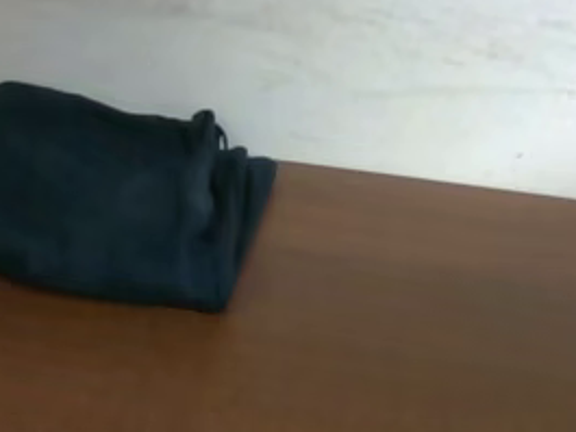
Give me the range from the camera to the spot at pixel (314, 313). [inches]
17.1
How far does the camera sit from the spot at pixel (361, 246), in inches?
20.3
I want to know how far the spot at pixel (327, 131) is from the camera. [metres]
0.625
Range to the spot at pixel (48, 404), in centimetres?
34.3
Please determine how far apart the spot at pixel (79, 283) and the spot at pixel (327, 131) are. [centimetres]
28.3
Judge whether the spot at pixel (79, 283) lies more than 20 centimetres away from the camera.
Yes.
